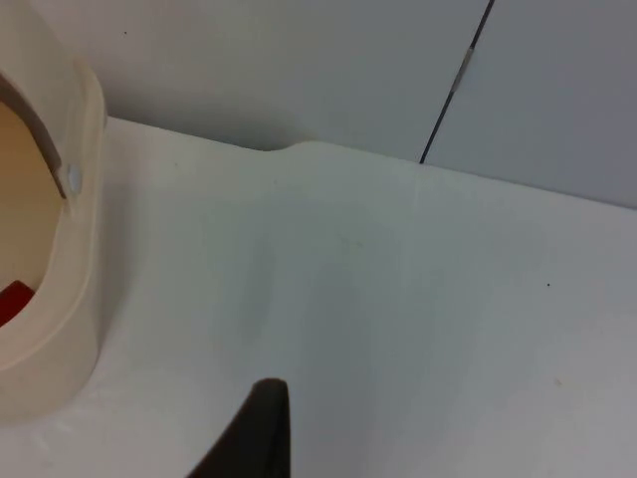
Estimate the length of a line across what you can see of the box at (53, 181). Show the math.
True size ≈ 25.5 cm
Edge pixels: (53, 35), (53, 410)
Size in pixels = 410 - 35 = 375 px
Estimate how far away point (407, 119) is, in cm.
57.9
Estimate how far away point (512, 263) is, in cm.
57.6
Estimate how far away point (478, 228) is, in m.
0.594
